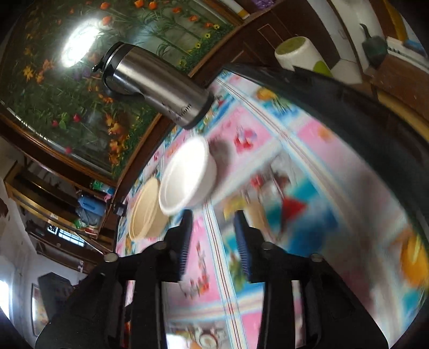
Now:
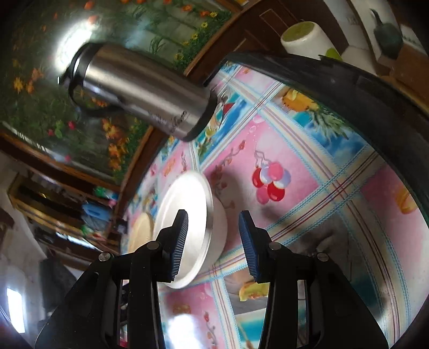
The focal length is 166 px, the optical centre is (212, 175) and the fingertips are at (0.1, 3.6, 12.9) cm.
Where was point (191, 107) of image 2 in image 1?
[194, 102]
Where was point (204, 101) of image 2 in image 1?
[204, 98]
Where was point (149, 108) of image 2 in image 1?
[163, 99]
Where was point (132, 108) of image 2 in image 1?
[150, 98]
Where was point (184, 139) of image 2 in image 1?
[186, 127]
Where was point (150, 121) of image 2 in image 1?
[162, 110]
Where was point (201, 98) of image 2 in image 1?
[202, 96]
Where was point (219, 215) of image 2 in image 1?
[212, 164]
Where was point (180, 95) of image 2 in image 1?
[186, 92]
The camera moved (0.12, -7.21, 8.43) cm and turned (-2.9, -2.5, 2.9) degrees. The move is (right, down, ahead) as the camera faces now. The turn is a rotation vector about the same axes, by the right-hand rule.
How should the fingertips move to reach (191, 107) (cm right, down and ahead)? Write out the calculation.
In image 1: (194, 102)
Lens distortion: too large to triangulate
Estimated depth ≈ 27.9 cm
Right of the camera ≈ -3.7 cm
Down from the camera ≈ -12.3 cm
From the fingertips = (right, down, depth) − fingertips = (-3.7, -12.3, 27.9) − (0.1, 3.6, 12.9) = (-3.8, -15.9, 15.0) cm
Between the fingers? no
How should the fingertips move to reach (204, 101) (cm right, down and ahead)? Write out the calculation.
In image 1: (204, 98)
Lens distortion: too large to triangulate
Estimated depth ≈ 28.7 cm
Right of the camera ≈ -1.5 cm
Down from the camera ≈ -13.8 cm
From the fingertips = (right, down, depth) − fingertips = (-1.5, -13.8, 28.7) − (0.1, 3.6, 12.9) = (-1.6, -17.4, 15.8) cm
Between the fingers? no
